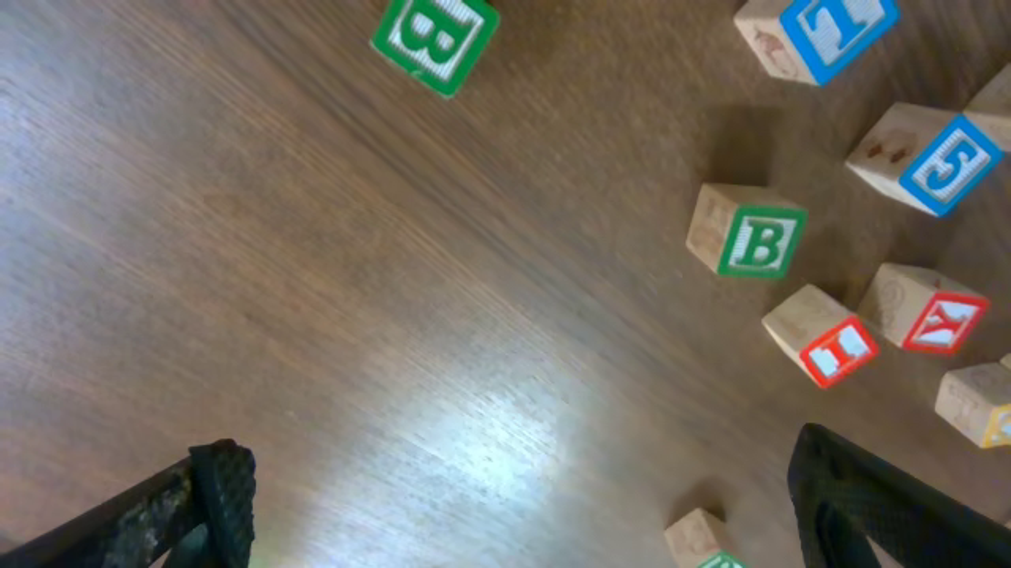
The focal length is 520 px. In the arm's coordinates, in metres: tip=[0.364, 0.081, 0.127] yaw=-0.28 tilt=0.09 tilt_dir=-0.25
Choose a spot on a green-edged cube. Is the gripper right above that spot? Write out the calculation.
Green-edged cube: pixel (705, 541)
Spot straight below the gripper: (474, 223)
Gap right in the image ~ 0.133 m
Gap up in the image ~ -0.200 m
Image right, in the arm's axes = (cos(yaw), sin(yaw)) = (cos(-0.28), sin(-0.28)) = (0.961, -0.276)
Image up, in the arm's axes = (-sin(yaw), cos(yaw)) = (0.276, 0.961)
Move = gap right * image right + gap up * image up = 0.133 * (0.961, -0.276) + (-0.200) * (0.276, 0.961) = (0.073, -0.229) m
New position = tip + move = (0.364, 0.081) + (0.073, -0.229) = (0.437, -0.148) m
Length of the move = sqrt(0.073**2 + (-0.229)**2) = 0.240 m
Lined up (within 0.02 m)? 0.240 >= 0.02, so no
